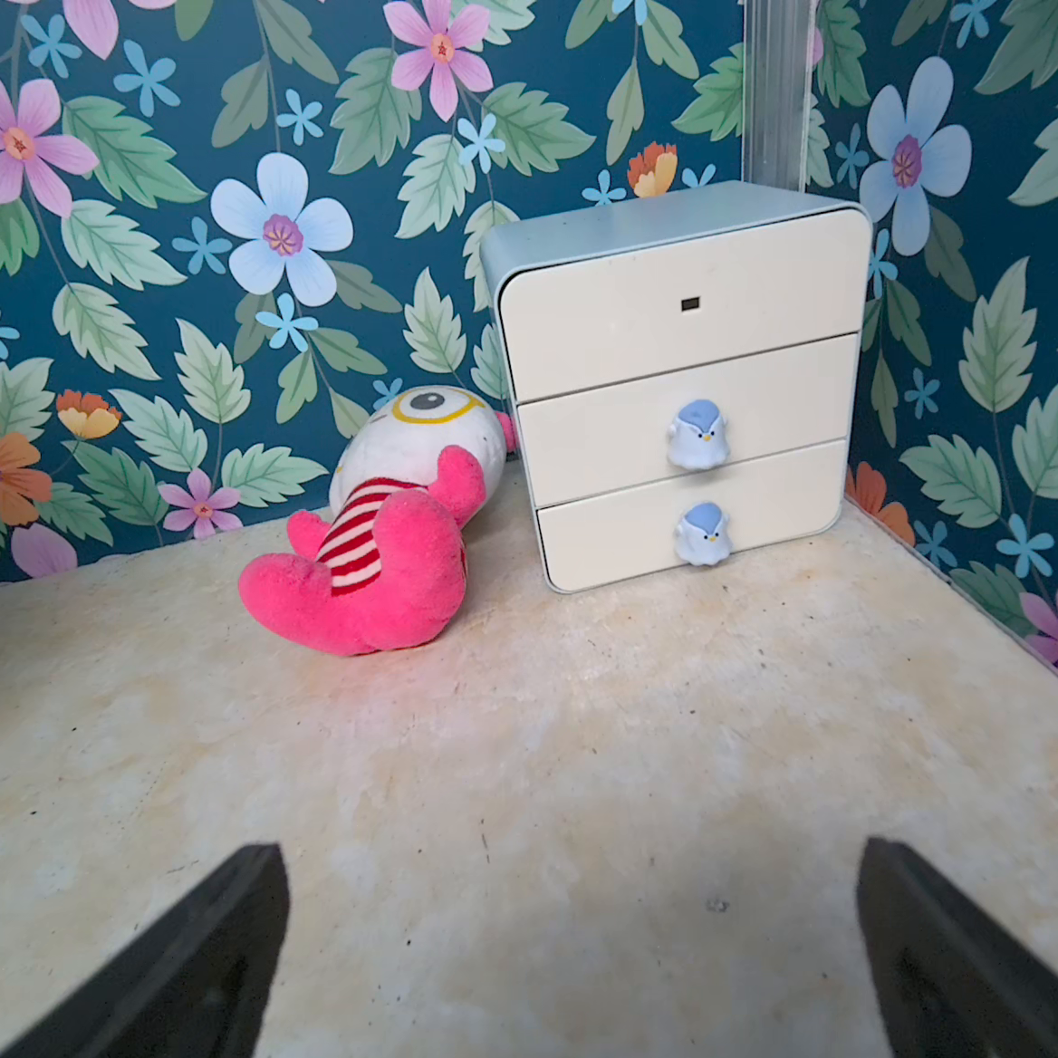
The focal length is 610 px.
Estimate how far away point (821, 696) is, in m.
0.268
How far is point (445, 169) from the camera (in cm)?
42.9
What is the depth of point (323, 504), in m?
0.513
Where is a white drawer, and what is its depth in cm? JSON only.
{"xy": [596, 319], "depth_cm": 27.8}
